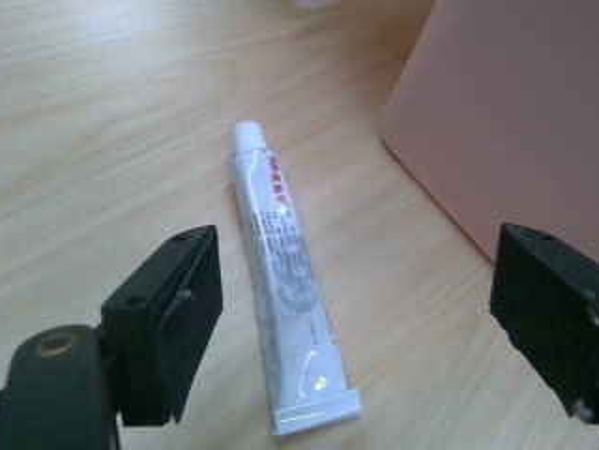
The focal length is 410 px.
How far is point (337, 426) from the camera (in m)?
0.144
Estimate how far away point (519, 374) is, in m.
0.173
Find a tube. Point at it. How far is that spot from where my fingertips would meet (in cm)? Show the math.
Where the fingertips would meet: at (355, 248), depth ≈ 11.2 cm
Tube: at (289, 282), depth ≈ 15.2 cm
Ahead = object depth - fingertip depth = 15.2 - 11.2 = 4.0 cm
Right of the fingertips ≈ -2.1 cm
Down from the fingertips ≈ 1.5 cm
Distance = √(ahead² + right² + down²) = √(4.0² + (-2.1)² + 1.5²) = 4.8 cm
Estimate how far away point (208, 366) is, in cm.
14.4
